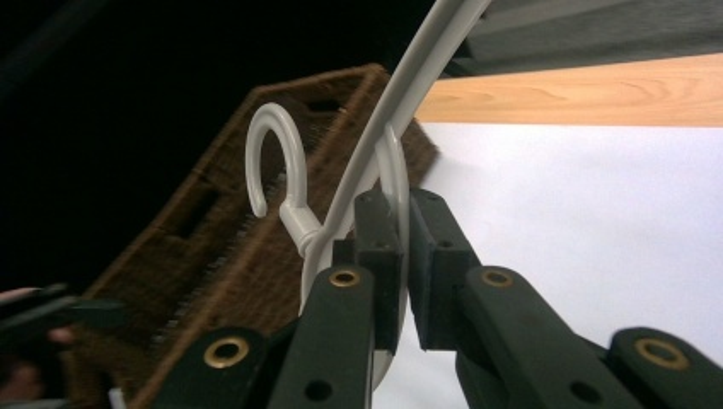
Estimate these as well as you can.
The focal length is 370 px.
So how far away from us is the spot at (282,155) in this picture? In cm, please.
56.1 cm.
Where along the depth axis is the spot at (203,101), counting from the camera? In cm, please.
106.8 cm.
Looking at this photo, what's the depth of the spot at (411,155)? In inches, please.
14.8 in.
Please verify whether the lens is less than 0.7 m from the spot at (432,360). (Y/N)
Y.
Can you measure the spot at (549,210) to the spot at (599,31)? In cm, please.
132.3 cm.
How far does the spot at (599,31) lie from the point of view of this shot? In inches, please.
49.8 in.
